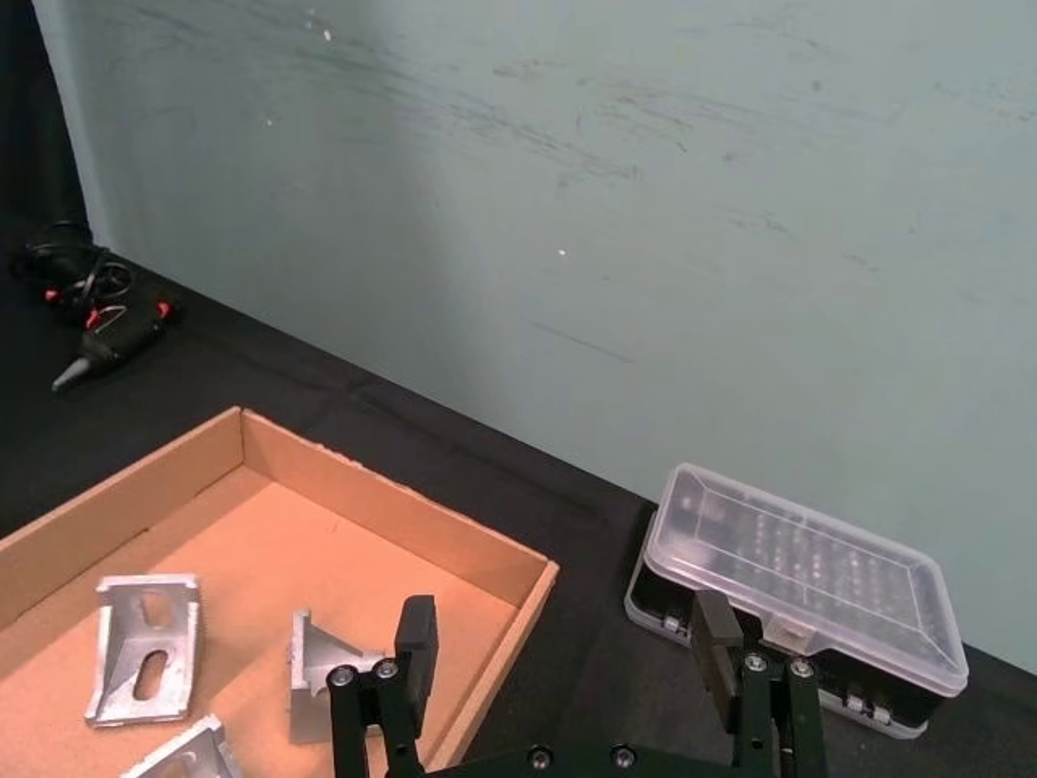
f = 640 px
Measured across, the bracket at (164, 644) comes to 39 mm.
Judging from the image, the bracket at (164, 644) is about 57 mm long.
